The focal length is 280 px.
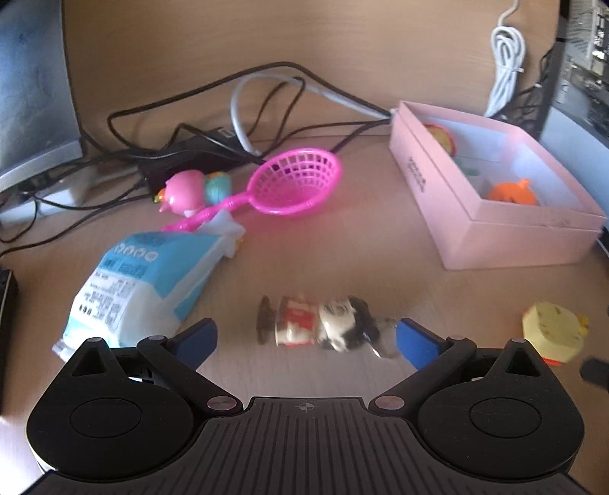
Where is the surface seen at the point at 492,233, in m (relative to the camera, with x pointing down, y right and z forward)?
(-0.013, 0.134, 0.175)

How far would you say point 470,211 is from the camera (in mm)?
167

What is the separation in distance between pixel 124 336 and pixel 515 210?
25.1 centimetres

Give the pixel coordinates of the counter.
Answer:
[343,244]

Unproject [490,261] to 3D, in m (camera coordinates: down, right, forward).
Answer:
(0.007, 0.148, 0.197)

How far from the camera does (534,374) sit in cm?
6.2

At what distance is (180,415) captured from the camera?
5.2cm

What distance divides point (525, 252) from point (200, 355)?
247 millimetres

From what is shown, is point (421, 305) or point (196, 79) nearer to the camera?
point (421, 305)

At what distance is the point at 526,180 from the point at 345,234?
20.3 centimetres

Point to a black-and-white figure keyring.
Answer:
(324, 324)

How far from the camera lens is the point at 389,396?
6.4cm

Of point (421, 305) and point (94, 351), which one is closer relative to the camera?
point (94, 351)

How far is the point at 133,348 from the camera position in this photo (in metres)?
0.083

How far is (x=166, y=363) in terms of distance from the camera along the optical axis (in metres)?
0.075

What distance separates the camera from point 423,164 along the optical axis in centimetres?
23.4

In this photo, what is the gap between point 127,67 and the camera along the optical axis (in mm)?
222

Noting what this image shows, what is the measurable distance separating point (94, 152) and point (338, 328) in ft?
1.165

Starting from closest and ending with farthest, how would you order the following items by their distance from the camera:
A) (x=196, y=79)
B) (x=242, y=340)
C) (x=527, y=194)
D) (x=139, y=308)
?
(x=139, y=308) < (x=242, y=340) < (x=527, y=194) < (x=196, y=79)
